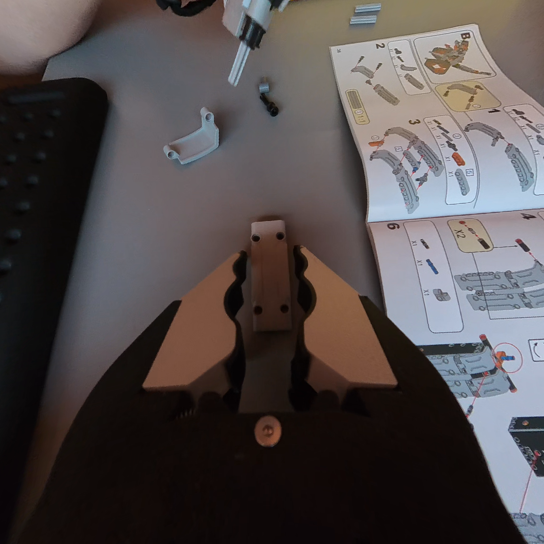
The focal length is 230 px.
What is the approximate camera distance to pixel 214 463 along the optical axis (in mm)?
45

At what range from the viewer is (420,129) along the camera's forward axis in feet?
0.514

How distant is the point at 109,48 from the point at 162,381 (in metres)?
0.338

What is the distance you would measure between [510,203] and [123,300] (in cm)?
26.0

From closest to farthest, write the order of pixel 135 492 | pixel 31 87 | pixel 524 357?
pixel 135 492 < pixel 524 357 < pixel 31 87

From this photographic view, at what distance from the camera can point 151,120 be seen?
20.0 centimetres

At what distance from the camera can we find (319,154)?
17.6 centimetres

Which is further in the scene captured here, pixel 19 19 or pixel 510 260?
pixel 19 19

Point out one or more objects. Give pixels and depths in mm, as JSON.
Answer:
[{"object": "open instruction booklet", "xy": [441, 147], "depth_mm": 148}, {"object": "black pin", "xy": [269, 104], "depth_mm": 185}, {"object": "grey table", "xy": [176, 235], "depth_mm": 166}, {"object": "grey U-shaped panel", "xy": [194, 141], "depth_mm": 188}, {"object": "light bar", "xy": [240, 65], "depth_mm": 100}, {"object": "black studded slab", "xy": [44, 206], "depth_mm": 159}]

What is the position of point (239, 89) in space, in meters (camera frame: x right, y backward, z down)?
(-0.029, -0.203, -0.162)

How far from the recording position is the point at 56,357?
0.483 feet

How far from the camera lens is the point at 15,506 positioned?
125mm

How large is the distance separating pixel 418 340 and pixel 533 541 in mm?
93

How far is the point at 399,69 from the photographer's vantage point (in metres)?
0.191

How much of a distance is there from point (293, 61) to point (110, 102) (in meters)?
0.172

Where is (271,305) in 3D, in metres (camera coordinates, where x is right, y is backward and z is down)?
(0.000, -0.142, 0.021)

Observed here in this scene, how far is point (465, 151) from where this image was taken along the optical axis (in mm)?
145

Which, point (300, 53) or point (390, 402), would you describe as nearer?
point (390, 402)
